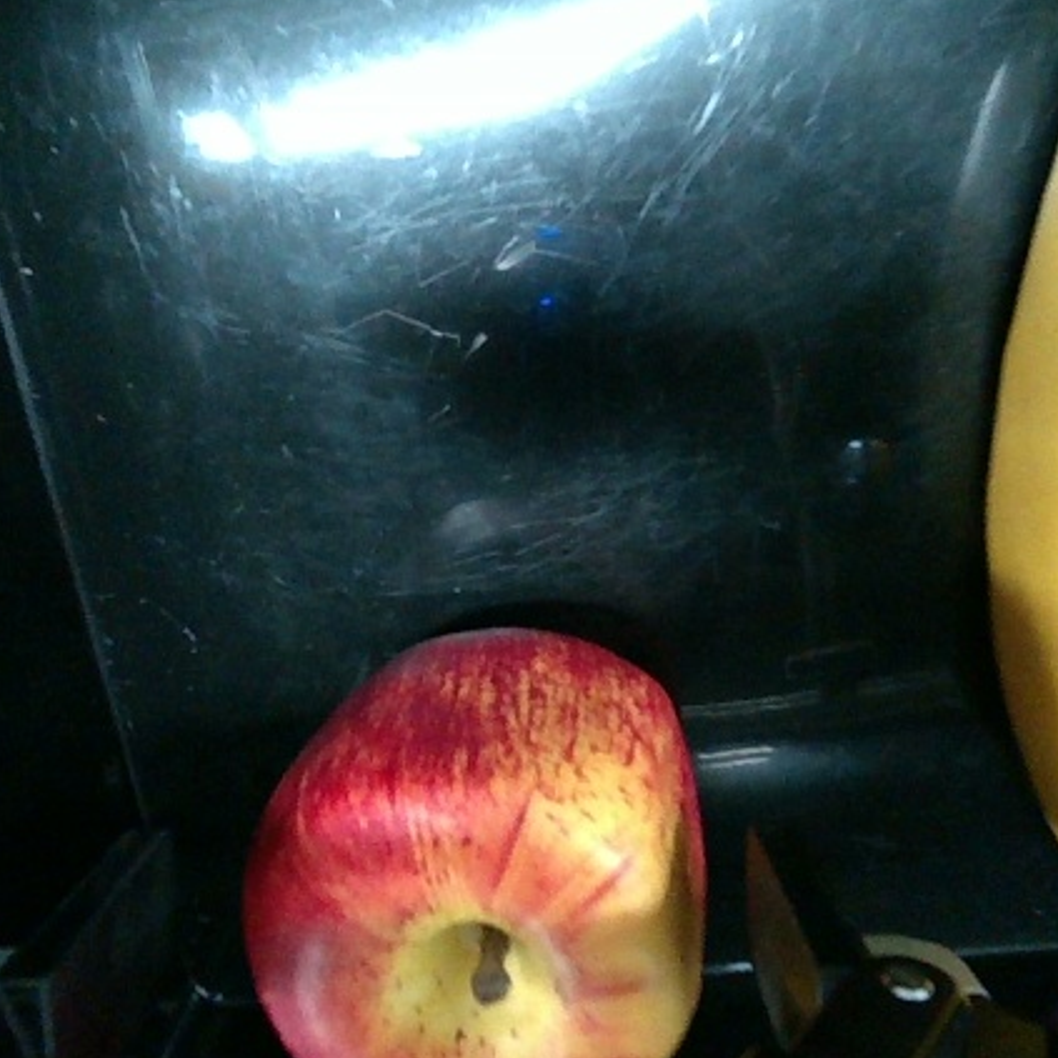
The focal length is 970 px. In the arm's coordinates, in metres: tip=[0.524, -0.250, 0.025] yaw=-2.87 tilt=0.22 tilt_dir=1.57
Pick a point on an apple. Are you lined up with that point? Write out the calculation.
Apple: pixel (473, 856)
Spot straight below the gripper: (467, 850)
Offset right in the picture ≈ 0.006 m
Offset up in the picture ≈ 0.024 m
Picture right, in the arm's axes = (cos(yaw), sin(yaw)) = (cos(-2.87), sin(-2.87)) = (-0.963, -0.268)
Picture up, in the arm's axes = (-sin(yaw), cos(yaw)) = (0.268, -0.963)
Move = offset right × picture right + offset up × picture up = 0.006 × (-0.963, -0.268) + 0.024 × (0.268, -0.963) = (0.001, -0.025) m
Target = tip + move = (0.524, -0.250) + (0.001, -0.025) = (0.525, -0.275) m
Length of the move = √(0.001² + (-0.025)²) = 0.025 m
Lined up (within 0.02 m)? 0.025 ≥ 0.02, so no
